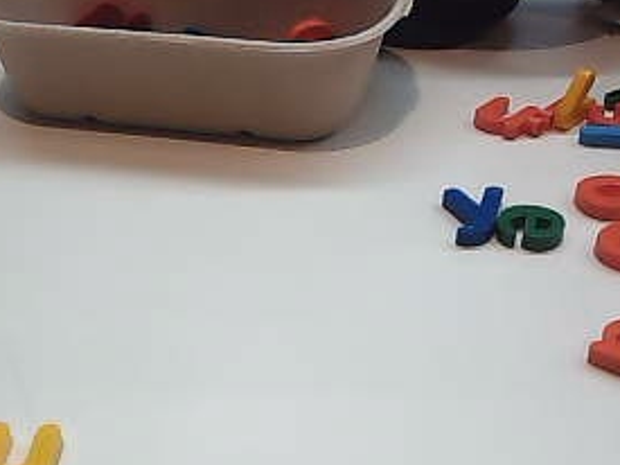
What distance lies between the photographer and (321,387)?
12.04 inches

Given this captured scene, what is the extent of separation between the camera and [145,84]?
0.43 metres

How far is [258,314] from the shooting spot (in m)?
0.34

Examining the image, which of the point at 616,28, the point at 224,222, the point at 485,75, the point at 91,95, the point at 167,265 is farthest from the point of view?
the point at 616,28

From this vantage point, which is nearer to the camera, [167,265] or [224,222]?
[167,265]

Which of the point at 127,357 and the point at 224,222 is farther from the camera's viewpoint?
the point at 224,222

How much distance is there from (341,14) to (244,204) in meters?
0.13

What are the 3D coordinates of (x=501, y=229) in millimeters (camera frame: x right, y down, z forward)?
(68, -1, 375)

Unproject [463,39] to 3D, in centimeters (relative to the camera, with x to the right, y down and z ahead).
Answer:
(7.4, -9.3, 52.4)

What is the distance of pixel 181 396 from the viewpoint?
0.30 meters

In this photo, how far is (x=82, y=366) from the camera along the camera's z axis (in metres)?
0.31

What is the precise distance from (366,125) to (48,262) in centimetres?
15.8

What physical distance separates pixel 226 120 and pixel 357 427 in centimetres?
18.2

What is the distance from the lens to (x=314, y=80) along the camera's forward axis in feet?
1.35

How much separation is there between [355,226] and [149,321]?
91 mm

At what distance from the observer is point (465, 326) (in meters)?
0.33

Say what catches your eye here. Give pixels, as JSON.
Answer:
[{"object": "beige bowl", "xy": [183, 32]}]

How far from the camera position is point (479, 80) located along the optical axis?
49.0cm
